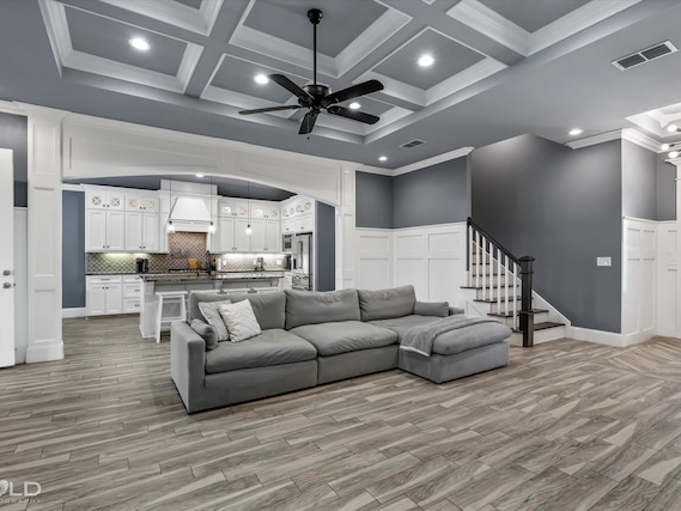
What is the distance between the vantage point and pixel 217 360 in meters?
2.97

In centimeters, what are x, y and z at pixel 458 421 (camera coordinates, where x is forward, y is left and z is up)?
(275, -91, -128)

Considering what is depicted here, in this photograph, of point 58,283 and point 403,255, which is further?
point 403,255

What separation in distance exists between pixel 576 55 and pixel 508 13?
0.69 metres

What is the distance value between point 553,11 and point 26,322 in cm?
623

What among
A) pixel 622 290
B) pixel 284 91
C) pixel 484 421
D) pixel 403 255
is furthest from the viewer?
pixel 403 255

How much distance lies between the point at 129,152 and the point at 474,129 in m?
4.62

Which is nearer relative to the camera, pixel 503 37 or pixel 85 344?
pixel 503 37

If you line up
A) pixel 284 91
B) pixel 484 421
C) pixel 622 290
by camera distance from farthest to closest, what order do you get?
pixel 622 290
pixel 284 91
pixel 484 421

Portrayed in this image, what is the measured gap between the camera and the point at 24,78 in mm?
3471

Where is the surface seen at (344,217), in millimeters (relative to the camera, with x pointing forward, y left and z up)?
(6590, -68, 705)

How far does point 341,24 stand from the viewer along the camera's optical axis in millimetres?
3112

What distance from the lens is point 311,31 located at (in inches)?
128

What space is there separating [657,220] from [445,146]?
361 centimetres

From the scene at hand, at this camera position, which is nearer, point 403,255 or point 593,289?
point 593,289

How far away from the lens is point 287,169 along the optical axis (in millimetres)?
6013

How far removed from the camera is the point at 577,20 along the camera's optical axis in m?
2.91

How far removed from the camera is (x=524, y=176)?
6.37m

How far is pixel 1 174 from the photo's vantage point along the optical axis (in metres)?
3.97

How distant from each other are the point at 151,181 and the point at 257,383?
6.62 meters

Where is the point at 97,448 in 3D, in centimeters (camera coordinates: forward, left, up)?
(239, 162, -128)

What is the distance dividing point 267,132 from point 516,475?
182 inches

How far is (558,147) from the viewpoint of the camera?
583 cm
